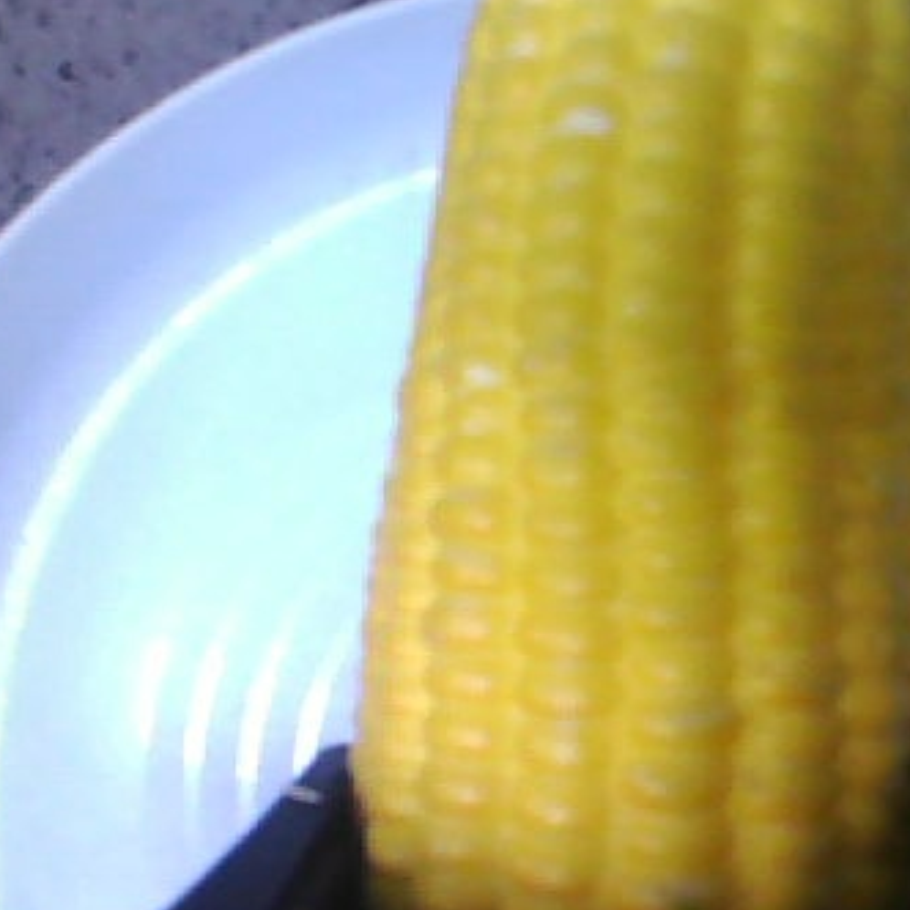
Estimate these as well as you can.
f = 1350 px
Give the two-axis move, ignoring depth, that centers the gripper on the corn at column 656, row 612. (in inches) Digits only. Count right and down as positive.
(0.0, -1.1)
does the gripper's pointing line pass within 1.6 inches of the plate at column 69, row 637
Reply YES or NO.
NO
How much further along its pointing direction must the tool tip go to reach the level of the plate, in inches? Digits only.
1.9
